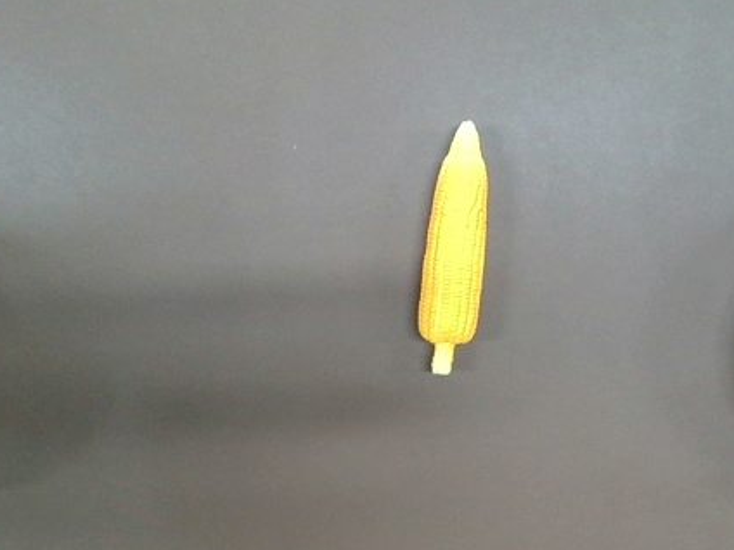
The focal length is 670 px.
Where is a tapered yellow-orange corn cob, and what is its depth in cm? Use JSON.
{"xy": [454, 248], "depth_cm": 54.2}
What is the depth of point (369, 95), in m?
0.552
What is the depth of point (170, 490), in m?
0.636
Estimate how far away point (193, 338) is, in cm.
60.1
